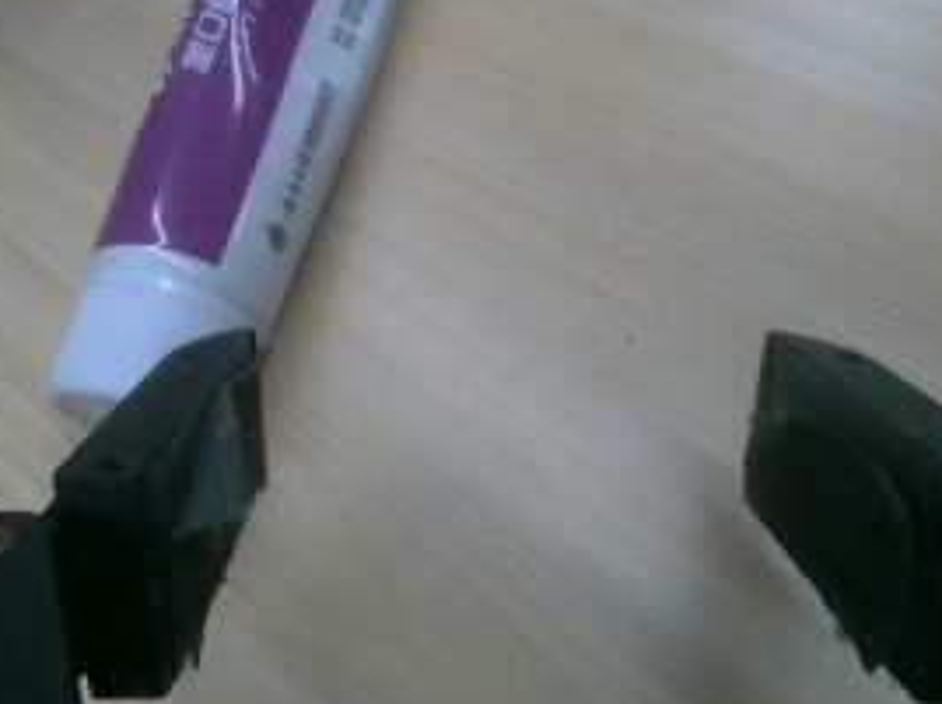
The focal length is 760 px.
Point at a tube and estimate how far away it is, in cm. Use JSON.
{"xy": [253, 106], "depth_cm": 12.9}
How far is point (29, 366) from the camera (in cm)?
14.1
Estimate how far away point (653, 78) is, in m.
0.155
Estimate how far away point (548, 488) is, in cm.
11.9
